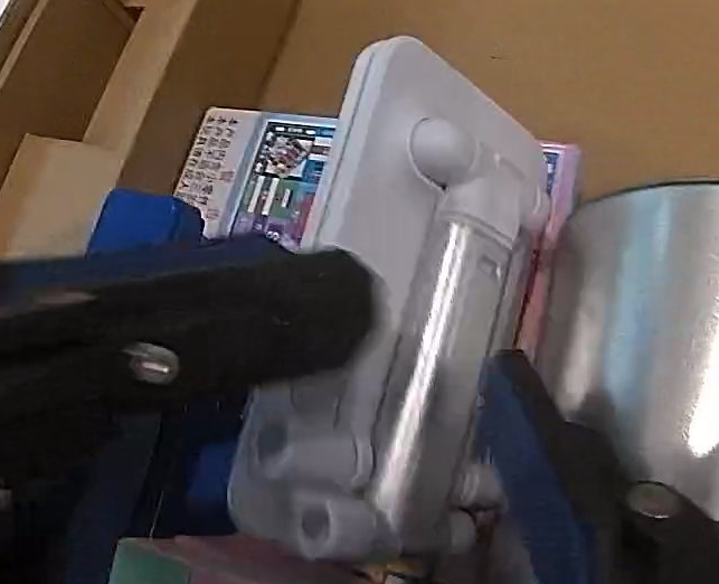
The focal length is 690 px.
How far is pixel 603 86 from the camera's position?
0.227 m

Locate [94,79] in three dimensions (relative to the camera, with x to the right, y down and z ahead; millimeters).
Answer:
(-121, -94, 288)

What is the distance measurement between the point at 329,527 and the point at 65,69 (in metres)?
0.237

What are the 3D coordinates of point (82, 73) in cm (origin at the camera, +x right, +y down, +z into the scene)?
(-12.5, -9.6, 28.2)

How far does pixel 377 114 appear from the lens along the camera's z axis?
13.7 centimetres

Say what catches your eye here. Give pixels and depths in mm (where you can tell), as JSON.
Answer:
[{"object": "silver cylinder", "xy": [708, 338]}, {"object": "pale grey folding stand", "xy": [428, 260], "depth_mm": 145}]

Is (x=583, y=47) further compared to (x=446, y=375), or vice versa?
(x=583, y=47)

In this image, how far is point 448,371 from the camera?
0.141 m

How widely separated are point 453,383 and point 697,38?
0.171 meters

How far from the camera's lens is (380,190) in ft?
0.456

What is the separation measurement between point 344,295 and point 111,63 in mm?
239

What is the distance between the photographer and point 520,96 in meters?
0.237

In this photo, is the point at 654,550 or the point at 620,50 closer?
the point at 654,550

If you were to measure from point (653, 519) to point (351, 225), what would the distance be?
80mm

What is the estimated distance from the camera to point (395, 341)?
142 millimetres

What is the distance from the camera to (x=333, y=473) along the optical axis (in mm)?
134

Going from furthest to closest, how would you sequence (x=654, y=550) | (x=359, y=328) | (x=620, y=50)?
(x=620, y=50), (x=359, y=328), (x=654, y=550)

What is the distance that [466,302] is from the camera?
0.143m
